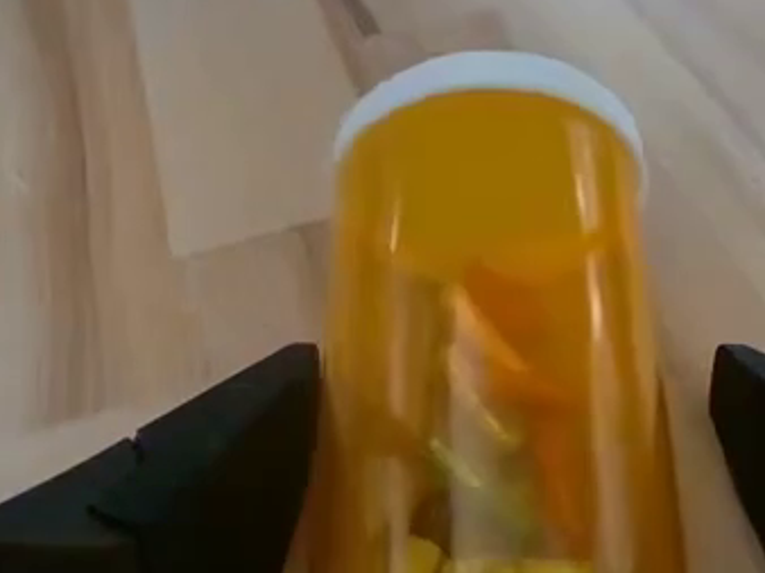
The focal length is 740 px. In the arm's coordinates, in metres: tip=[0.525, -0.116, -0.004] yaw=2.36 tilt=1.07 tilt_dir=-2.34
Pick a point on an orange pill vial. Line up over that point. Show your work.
Orange pill vial: pixel (499, 544)
Where the gripper would land: (527, 367)
Gap right in the picture ≈ -0.006 m
Gap up in the picture ≈ -0.030 m
Picture right, in the arm's axes = (cos(yaw), sin(yaw)) = (cos(2.36), sin(2.36)) = (-0.710, 0.704)
Picture up, in the arm's axes = (-sin(yaw), cos(yaw)) = (-0.704, -0.710)
Move = gap right × picture right + gap up × picture up = -0.006 × (-0.710, 0.704) + (-0.030) × (-0.704, -0.710) = (0.025, 0.017) m
New position = tip + move = (0.525, -0.116) + (0.025, 0.017) = (0.550, -0.099) m
Length of the move = √(0.025² + 0.017²) = 0.030 m
Lined up before the move (within 0.02 m)? 0.030 ≥ 0.02, so no
